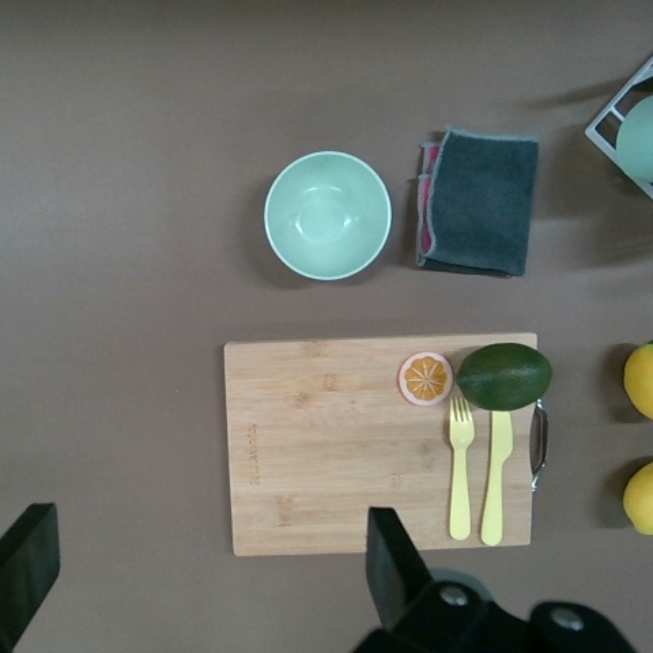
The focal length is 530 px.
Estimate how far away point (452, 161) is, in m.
0.526
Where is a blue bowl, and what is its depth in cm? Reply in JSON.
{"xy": [328, 204], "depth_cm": 53.5}
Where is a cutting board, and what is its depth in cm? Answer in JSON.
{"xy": [328, 442], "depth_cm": 56.6}
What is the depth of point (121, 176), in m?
0.550
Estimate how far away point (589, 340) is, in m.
0.563
